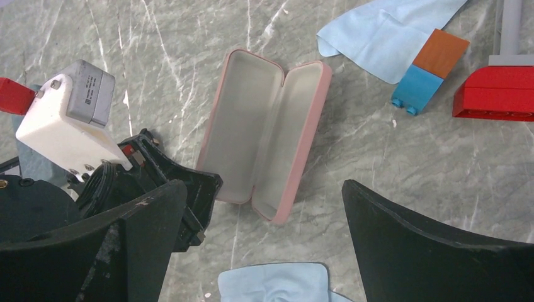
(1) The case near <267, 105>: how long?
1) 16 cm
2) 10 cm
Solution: 1
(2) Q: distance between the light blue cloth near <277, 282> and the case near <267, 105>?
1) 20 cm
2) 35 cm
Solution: 1
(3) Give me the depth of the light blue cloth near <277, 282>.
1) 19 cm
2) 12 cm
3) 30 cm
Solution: 3
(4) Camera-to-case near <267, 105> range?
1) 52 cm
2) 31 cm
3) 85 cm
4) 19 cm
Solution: 2
